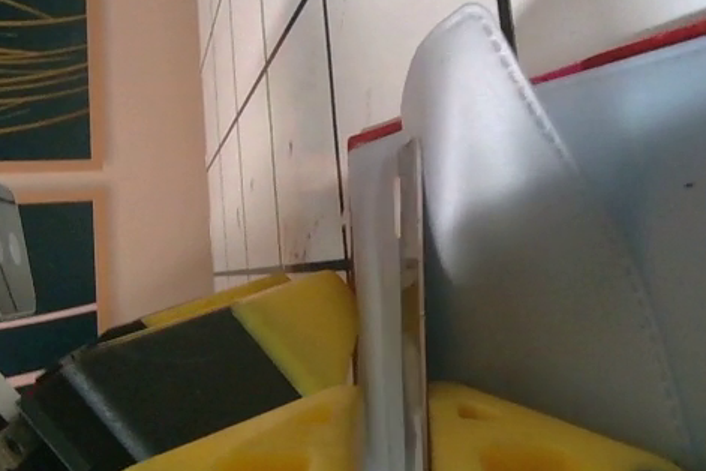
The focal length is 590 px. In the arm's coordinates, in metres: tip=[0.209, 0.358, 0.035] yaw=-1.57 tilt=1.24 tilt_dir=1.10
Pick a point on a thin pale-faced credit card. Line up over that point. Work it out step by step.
Thin pale-faced credit card: pixel (409, 326)
Going straight down, the gripper lands at: (528, 393)
Gap right in the picture ≈ -0.007 m
Gap up in the picture ≈ 0.012 m
Picture right, in the arm's axes = (cos(yaw), sin(yaw)) = (cos(-1.57), sin(-1.57)) = (0.001, -1.000)
Picture up, in the arm's axes = (-sin(yaw), cos(yaw)) = (1.000, 0.001)
Move = gap right × picture right + gap up × picture up = -0.007 × (0.001, -1.000) + 0.012 × (1.000, 0.001) = (0.012, 0.007) m
Target = tip + move = (0.209, 0.358) + (0.012, 0.007) = (0.221, 0.365) m
Length of the move = √(0.012² + 0.007²) = 0.014 m
Lined up before the move (within 0.02 m)? 0.014 < 0.02, so yes
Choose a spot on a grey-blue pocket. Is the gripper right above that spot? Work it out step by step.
Grey-blue pocket: pixel (621, 221)
Going straight down, the gripper lands at: (528, 393)
Gap right in the picture ≈ 0.026 m
Gap up in the picture ≈ 0.031 m
Picture right, in the arm's axes = (cos(yaw), sin(yaw)) = (cos(-1.57), sin(-1.57)) = (0.001, -1.000)
Picture up, in the arm's axes = (-sin(yaw), cos(yaw)) = (1.000, 0.001)
Move = gap right × picture right + gap up × picture up = 0.026 × (0.001, -1.000) + 0.031 × (1.000, 0.001) = (0.031, -0.026) m
Target = tip + move = (0.209, 0.358) + (0.031, -0.026) = (0.240, 0.332) m
Length of the move = √(0.031² + (-0.026)²) = 0.040 m
Lined up (within 0.02 m)? 0.040 ≥ 0.02, so no
